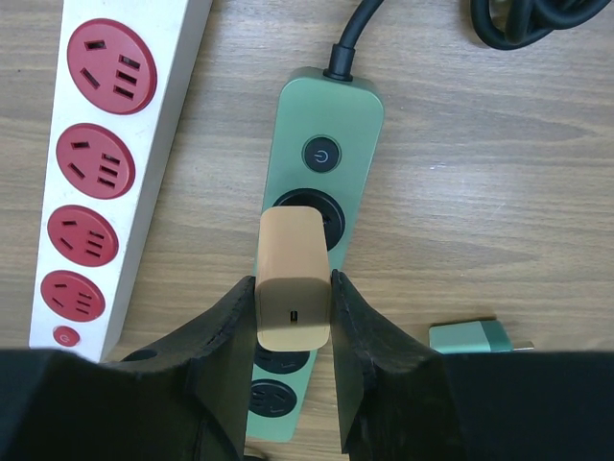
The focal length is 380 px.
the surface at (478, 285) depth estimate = 23.1 cm
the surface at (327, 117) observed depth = 16.0 cm
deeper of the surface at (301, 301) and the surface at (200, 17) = the surface at (200, 17)
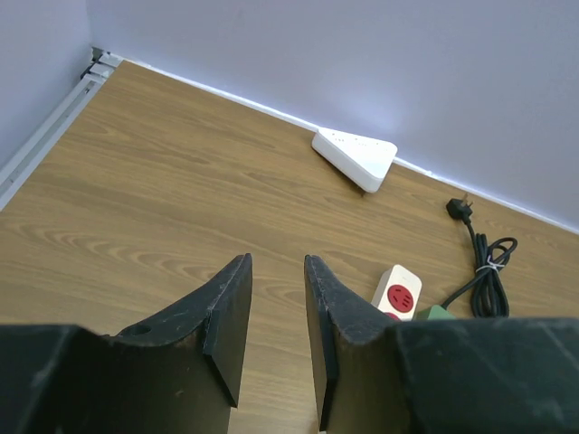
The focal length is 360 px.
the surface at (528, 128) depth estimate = 57.6 cm
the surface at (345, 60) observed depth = 52.5 cm
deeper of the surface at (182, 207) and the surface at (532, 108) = the surface at (532, 108)
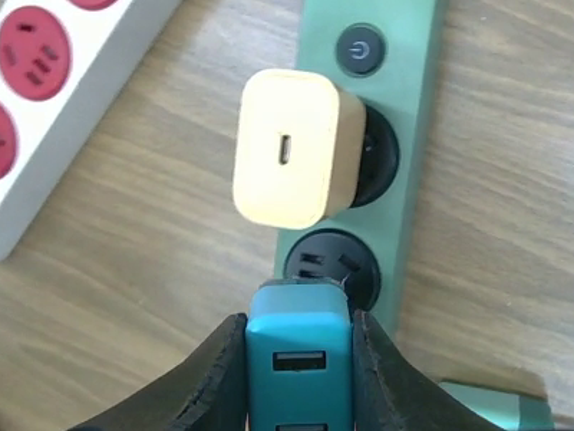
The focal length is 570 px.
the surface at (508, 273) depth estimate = 21.1 cm
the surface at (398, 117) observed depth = 19.0 cm
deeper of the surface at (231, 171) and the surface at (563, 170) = the surface at (231, 171)
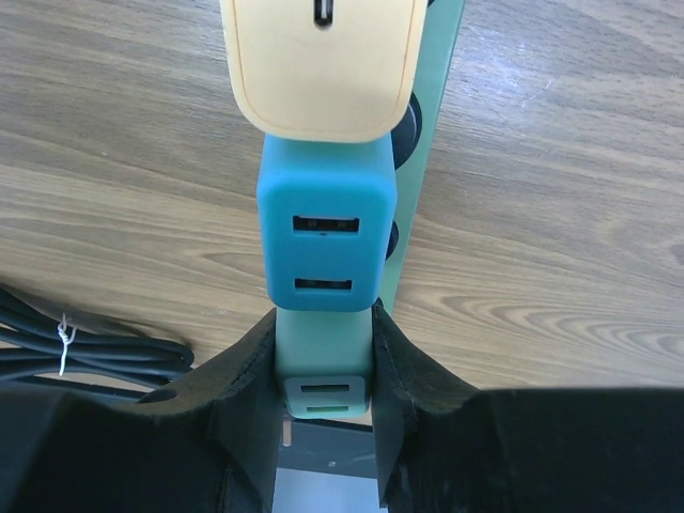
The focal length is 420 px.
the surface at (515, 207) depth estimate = 17.8 cm
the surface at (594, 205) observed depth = 17.5 cm
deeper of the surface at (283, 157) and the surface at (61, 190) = the surface at (61, 190)
